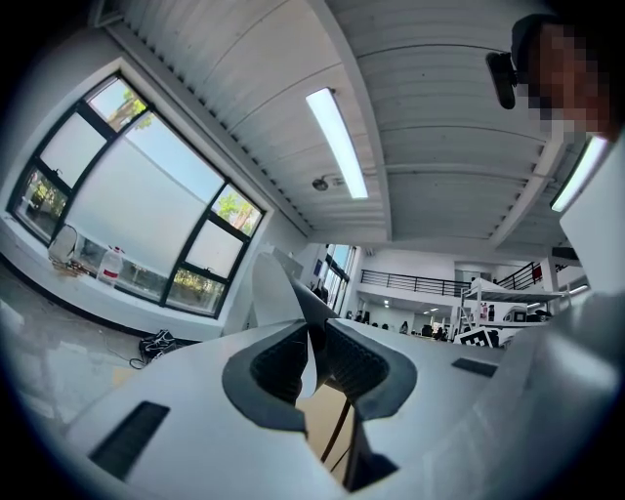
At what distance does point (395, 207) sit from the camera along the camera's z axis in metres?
1.95

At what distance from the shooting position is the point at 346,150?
3.697 feet

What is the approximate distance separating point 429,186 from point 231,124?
2.56 metres

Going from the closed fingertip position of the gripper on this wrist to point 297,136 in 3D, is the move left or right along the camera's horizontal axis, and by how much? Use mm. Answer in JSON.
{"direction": "left", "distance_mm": 185}

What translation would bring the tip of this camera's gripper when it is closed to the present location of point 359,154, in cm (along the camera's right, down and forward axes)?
(51.0, -110.2, 131.1)

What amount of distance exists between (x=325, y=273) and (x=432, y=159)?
385.4cm

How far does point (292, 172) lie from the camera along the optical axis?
6.498 ft

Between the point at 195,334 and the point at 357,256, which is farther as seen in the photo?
the point at 357,256

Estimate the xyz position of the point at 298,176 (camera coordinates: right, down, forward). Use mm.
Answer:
(-214, -1077, 2021)

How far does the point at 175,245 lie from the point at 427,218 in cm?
357.1

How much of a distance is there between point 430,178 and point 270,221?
2433mm

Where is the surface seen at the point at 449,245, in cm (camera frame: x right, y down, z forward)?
(222.9, -6.4, 189.1)

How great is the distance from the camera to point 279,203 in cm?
255.4

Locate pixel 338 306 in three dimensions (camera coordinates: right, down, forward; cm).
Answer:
(86.6, 193.8, 479.3)

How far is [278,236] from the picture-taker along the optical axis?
273.0 centimetres

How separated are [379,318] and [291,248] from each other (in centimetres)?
486.3

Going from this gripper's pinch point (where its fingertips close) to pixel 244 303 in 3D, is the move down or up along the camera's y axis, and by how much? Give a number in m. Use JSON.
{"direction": "down", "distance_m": 0.691}

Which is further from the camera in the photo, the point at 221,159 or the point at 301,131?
the point at 221,159

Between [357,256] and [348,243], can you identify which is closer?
[348,243]

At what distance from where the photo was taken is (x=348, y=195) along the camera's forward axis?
2.08m

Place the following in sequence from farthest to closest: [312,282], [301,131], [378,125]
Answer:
1. [312,282]
2. [301,131]
3. [378,125]

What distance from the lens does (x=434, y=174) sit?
4.108 ft

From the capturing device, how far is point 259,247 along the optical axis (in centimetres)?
225.1

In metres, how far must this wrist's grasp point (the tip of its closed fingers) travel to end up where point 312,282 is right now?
3.82

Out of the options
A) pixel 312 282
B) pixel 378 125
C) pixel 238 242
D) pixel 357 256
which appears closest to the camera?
pixel 378 125

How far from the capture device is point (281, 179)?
218.4 cm

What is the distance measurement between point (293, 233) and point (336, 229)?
2.997ft
